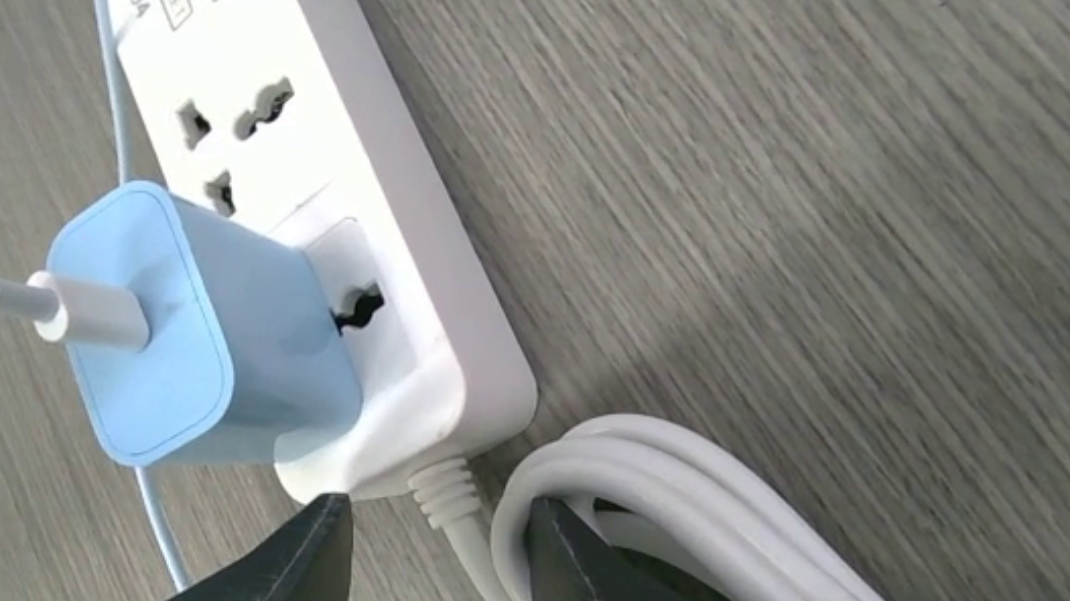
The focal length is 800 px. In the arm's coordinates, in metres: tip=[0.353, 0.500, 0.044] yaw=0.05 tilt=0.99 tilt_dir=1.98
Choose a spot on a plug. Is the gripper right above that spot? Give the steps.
Plug: pixel (240, 376)
Going straight down, the gripper lands at: (448, 511)
Gap right in the image ≈ -0.007 m
Gap up in the image ≈ 0.022 m
Image right, in the arm's axes = (cos(yaw), sin(yaw)) = (cos(0.05), sin(0.05)) = (0.999, 0.050)
Image up, in the arm's axes = (-sin(yaw), cos(yaw)) = (-0.050, 0.999)
Move = gap right × image right + gap up × image up = -0.007 × (0.999, 0.050) + 0.022 × (-0.050, 0.999) = (-0.008, 0.022) m
Goal = tip + move = (0.353, 0.500) + (-0.008, 0.022) = (0.345, 0.522) m
Distance to move = √((-0.008)² + 0.022²) = 0.023 m
Lined up (within 0.02 m)? 0.023 ≥ 0.02, so no
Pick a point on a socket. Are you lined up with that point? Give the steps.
Socket: pixel (244, 31)
Going straight down, the gripper lands at: (448, 511)
Gap right in the image ≈ -0.042 m
Gap up in the image ≈ 0.097 m
Image right, in the arm's axes = (cos(yaw), sin(yaw)) = (cos(0.05), sin(0.05)) = (0.999, 0.050)
Image up, in the arm's axes = (-sin(yaw), cos(yaw)) = (-0.050, 0.999)
Move = gap right × image right + gap up × image up = -0.042 × (0.999, 0.050) + 0.097 × (-0.050, 0.999) = (-0.047, 0.095) m
Goal = tip + move = (0.353, 0.500) + (-0.047, 0.095) = (0.306, 0.595) m
Distance to move = √((-0.047)² + 0.095²) = 0.106 m
Lined up (within 0.02 m)? 0.106 ≥ 0.02, so no
